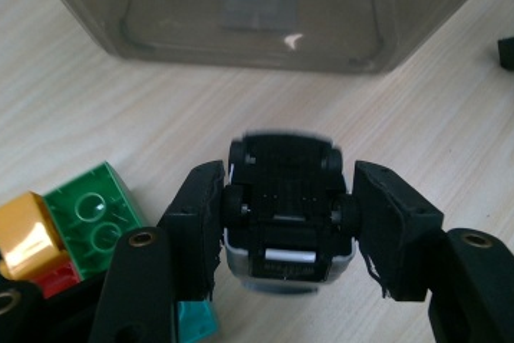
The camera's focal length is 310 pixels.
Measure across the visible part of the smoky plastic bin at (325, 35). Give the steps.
True size ≈ 18.9 cm
Edge pixels: (92, 35), (428, 35)
Size in pixels = 428 − 92 = 336 px
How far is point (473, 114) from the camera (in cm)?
19.7
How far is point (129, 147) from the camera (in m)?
0.175
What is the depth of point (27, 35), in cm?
19.4
